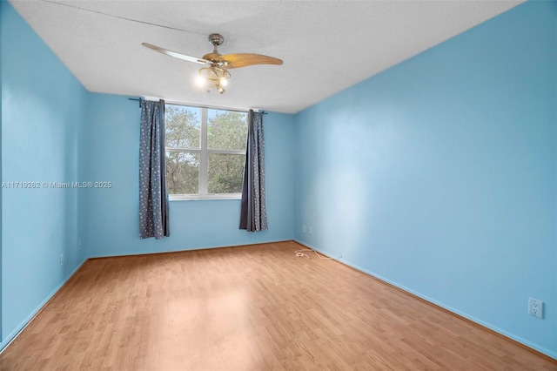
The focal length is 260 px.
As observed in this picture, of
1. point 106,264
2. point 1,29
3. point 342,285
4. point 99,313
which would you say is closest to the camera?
point 1,29

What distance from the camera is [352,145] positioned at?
3.69 meters

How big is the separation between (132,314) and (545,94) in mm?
3691

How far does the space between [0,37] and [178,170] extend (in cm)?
275

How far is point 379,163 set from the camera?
127 inches

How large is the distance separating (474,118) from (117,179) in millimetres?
4593

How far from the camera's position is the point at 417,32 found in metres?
2.32

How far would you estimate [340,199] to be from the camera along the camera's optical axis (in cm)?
389

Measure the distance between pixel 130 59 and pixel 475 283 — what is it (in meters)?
3.97

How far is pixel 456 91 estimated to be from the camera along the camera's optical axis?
2.40 m

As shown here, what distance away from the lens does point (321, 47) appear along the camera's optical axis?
258 centimetres

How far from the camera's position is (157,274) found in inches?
133

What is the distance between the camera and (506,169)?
2045 mm

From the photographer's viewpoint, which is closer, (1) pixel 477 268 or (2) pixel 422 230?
(1) pixel 477 268

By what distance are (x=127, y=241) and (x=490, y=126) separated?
477 centimetres

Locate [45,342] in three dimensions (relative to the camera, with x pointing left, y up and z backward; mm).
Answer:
(1714, -1157, -1938)

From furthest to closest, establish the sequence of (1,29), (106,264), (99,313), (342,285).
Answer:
(106,264), (342,285), (99,313), (1,29)

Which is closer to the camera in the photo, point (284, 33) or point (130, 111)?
point (284, 33)

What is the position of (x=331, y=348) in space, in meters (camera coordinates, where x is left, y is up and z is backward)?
(-0.38, -1.17, -1.88)

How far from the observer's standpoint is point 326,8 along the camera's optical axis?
1.98 metres

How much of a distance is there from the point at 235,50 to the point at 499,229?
9.32 ft

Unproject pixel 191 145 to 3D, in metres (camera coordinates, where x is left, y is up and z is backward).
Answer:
(1.51, 0.70, -4.54)
